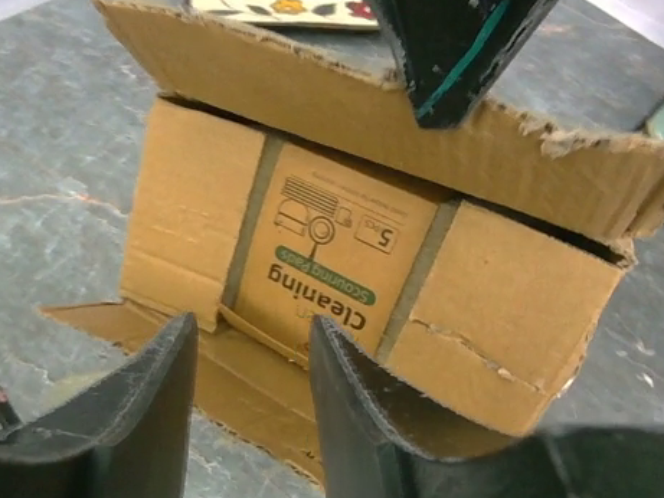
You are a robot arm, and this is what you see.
Distance from the claw tips to the smaller brown package located at (378, 264) is estimated at 9.6cm.
